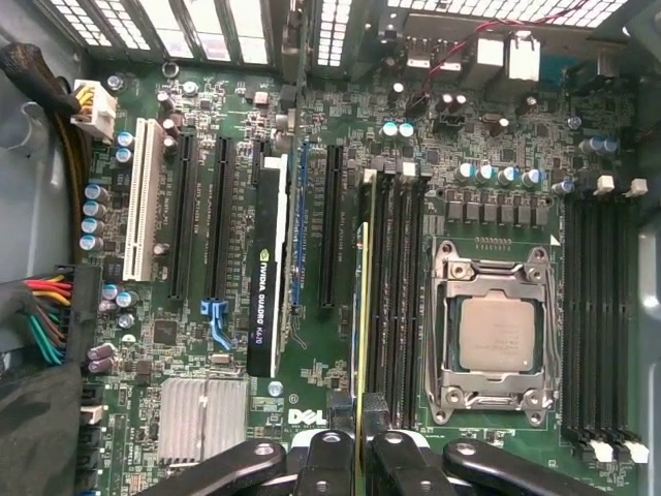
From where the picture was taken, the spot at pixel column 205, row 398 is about 212 mm away.
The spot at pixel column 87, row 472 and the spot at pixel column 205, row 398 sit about 73 mm from each other.
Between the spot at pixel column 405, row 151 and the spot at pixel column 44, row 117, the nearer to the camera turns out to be the spot at pixel column 44, row 117.
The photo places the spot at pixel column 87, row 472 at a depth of 211 mm.
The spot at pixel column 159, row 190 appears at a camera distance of 225 mm.
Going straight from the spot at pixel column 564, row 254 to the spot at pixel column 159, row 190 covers 237 mm.
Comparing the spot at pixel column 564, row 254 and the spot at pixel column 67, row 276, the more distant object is the spot at pixel column 564, row 254.
